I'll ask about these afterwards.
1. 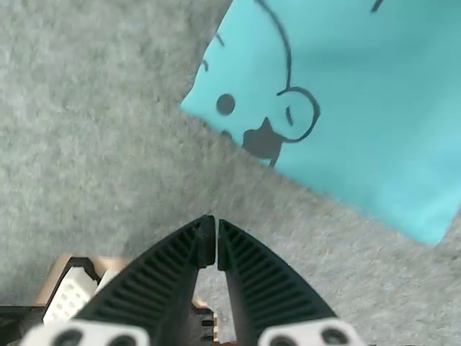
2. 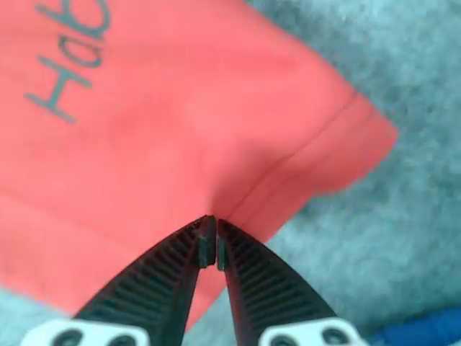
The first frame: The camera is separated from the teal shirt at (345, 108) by 161 mm.
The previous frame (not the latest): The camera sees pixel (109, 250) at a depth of 247 mm.
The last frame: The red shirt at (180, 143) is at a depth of 112 mm.
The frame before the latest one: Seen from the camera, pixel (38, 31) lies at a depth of 191 mm.
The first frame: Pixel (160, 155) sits 221 mm from the camera.
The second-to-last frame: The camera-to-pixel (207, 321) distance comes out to 280 mm.
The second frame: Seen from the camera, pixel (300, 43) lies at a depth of 97 mm.
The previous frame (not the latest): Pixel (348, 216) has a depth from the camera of 243 mm.
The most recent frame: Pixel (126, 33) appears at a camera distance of 96 mm.
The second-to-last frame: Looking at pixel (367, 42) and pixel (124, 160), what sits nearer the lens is pixel (367, 42).
